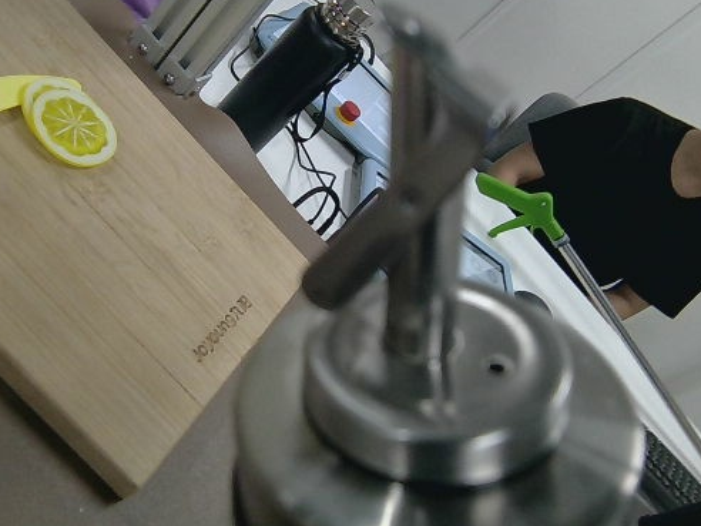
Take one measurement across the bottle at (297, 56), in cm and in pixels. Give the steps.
Real span ≈ 7.0 cm
Edges: (280, 37), (325, 89)
Span in the image = √((325 - 280)² + (89 - 37)²) = 69 px
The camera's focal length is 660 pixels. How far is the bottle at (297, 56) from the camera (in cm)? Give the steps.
Depth = focal length × real span / span in the image = 660 × 7.0 / 69 = 67.0 cm
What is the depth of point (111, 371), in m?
0.36
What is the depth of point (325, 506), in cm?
15.9
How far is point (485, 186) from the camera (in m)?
1.07
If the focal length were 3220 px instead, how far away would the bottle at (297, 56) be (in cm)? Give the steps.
Depth = focal length × real span / span in the image = 3220 × 7.0 / 69 = 326.7 cm
